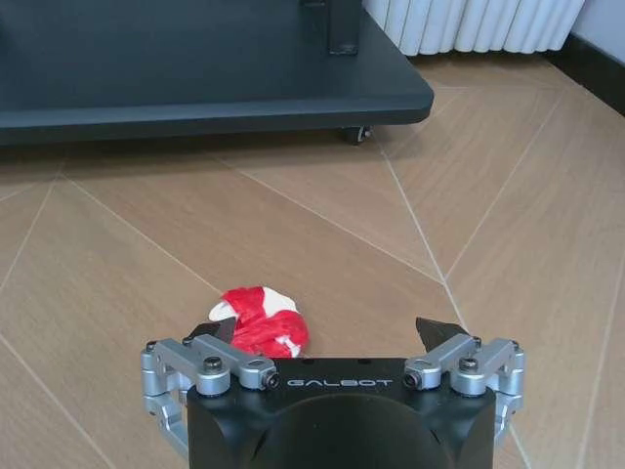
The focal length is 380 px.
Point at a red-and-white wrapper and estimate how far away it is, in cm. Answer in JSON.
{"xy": [261, 320], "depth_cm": 29.3}
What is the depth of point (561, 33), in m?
0.690
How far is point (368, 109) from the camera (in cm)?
42.8
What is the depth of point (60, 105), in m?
0.392
